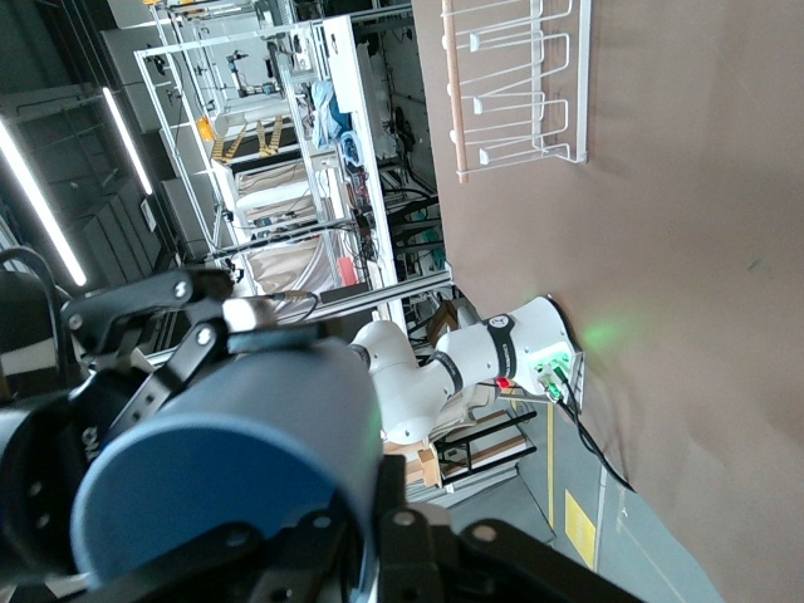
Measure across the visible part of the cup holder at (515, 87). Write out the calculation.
Real size ~ 20.3 cm
Edge pixels: (446, 91), (587, 91)
Apparent size = 587 - 446 = 141 px
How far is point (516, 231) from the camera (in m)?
1.060
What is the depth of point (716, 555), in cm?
69.8
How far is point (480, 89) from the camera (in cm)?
96.3
